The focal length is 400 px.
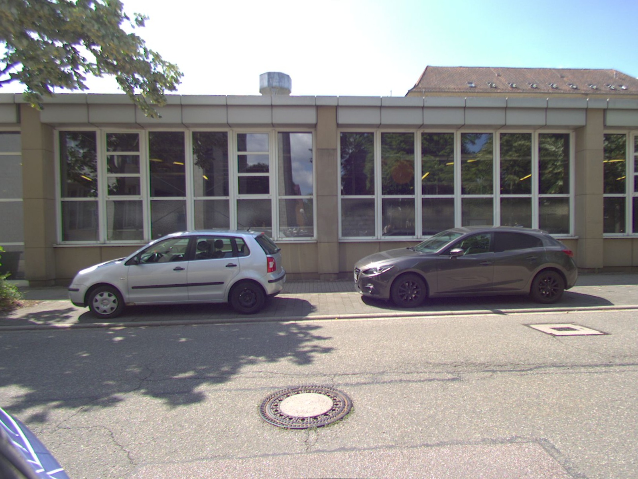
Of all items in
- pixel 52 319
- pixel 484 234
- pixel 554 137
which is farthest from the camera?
pixel 554 137

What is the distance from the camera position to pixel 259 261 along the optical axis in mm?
7011

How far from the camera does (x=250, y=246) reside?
7.12 metres

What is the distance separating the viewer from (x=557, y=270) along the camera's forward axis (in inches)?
283

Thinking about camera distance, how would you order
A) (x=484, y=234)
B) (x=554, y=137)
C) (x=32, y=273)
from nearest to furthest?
(x=484, y=234) < (x=32, y=273) < (x=554, y=137)

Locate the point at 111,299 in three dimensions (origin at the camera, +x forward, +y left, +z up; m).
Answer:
(7.06, 3.59, -1.01)

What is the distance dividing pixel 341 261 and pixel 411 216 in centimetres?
291

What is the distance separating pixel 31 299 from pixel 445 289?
27.3 ft

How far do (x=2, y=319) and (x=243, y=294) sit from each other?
402 centimetres

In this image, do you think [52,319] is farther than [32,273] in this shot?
No

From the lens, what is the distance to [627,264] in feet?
37.4

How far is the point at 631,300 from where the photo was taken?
6.95m

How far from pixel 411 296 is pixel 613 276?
20.9 feet

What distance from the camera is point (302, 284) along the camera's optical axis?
394 inches

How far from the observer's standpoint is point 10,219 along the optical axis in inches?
460

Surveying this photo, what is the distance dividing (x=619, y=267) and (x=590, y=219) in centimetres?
188

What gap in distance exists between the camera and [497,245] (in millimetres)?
7332

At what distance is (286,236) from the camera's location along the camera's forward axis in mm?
11247

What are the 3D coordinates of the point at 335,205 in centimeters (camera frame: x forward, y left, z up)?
(1074, -46, 88)

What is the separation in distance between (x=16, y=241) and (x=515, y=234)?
14.2 meters

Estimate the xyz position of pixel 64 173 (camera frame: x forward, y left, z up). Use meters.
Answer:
(11.43, 7.06, 1.80)

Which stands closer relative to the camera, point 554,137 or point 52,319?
point 52,319

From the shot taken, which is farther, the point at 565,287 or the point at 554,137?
the point at 554,137
